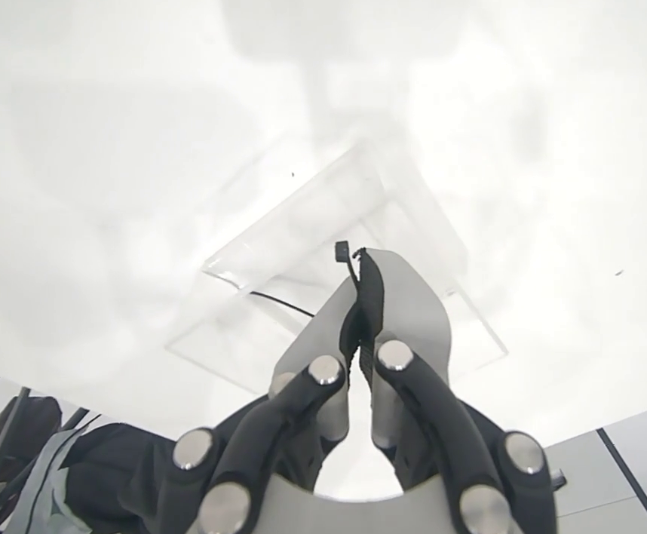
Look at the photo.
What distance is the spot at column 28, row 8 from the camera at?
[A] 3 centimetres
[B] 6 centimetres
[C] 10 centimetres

C

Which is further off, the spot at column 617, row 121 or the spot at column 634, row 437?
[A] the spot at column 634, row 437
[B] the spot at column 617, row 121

A

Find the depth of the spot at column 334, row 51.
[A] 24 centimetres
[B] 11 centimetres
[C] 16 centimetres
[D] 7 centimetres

B

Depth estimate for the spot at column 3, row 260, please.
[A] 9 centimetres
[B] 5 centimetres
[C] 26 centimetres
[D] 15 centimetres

D

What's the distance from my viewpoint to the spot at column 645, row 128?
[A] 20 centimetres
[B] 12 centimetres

B

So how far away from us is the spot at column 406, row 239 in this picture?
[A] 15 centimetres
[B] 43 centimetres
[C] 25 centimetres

A

